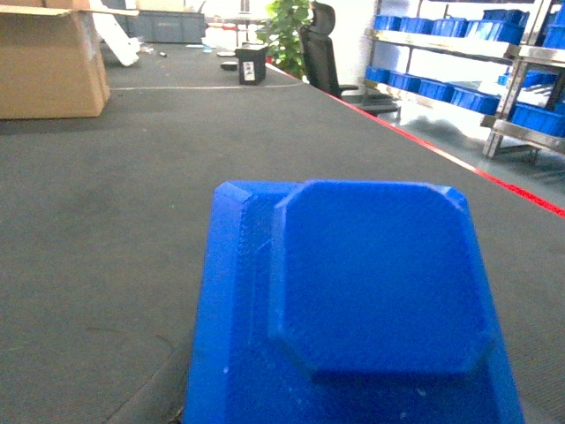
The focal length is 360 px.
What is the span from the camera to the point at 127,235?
1.613 ft

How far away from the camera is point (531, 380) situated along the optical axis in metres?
0.33

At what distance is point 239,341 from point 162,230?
1.556 feet

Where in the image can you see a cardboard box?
(48,62)

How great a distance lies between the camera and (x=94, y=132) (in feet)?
2.79

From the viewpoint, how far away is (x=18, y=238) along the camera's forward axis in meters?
0.47

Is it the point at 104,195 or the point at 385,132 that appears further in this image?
the point at 385,132

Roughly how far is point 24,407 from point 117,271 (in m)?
0.17

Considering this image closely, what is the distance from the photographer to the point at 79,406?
28.3 centimetres

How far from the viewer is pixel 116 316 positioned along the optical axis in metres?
0.36

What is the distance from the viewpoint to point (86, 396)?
11.43 inches

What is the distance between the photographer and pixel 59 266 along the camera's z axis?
428 millimetres

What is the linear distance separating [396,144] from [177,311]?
70.6cm

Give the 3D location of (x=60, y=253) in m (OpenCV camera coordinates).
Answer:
(-0.290, 0.042, 0.449)

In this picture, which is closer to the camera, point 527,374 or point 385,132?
point 527,374

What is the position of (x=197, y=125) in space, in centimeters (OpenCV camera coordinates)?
(-24.4, -25.0, 93.7)

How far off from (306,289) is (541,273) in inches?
20.69

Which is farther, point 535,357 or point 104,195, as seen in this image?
point 104,195
